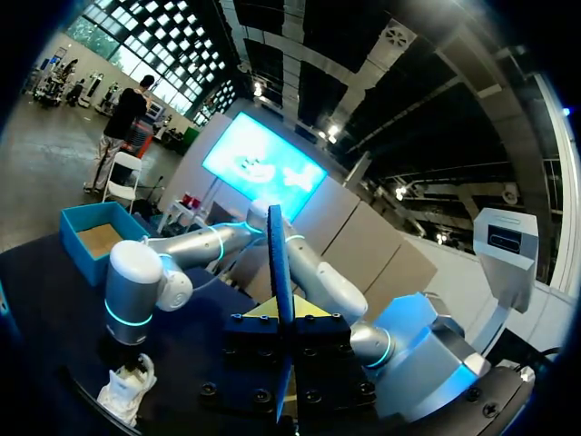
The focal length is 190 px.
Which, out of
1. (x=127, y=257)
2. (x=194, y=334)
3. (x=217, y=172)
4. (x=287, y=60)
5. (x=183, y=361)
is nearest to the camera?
(x=127, y=257)

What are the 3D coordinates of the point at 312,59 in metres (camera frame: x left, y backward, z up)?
(-0.617, -3.642, 4.240)

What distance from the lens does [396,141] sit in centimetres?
480.4

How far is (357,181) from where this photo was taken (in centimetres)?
632.2

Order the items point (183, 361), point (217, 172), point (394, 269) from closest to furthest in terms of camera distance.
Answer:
point (183, 361)
point (217, 172)
point (394, 269)

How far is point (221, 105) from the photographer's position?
6848 mm

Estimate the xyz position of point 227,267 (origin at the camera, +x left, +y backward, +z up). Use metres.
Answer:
(0.789, -2.328, -0.579)

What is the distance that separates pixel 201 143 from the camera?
7.799 feet

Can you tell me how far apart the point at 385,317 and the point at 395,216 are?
753.5 centimetres

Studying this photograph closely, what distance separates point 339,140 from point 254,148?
19.635 feet

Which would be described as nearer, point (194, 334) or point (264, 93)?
point (194, 334)

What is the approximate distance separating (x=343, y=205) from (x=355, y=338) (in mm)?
1874

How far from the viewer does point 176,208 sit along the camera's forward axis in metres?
1.892

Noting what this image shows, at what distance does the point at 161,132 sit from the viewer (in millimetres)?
5163

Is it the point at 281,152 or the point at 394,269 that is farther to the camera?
the point at 394,269

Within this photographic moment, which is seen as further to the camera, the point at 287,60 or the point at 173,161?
the point at 173,161

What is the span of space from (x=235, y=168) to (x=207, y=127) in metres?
1.299

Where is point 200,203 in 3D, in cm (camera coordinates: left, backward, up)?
(92.9, -185.4, 19.2)

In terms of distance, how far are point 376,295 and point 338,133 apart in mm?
5835

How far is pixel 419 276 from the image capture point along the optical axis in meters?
2.105

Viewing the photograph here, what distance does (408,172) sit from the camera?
5.297 meters

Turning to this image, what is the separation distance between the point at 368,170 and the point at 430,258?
5061mm

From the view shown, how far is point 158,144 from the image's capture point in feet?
18.027
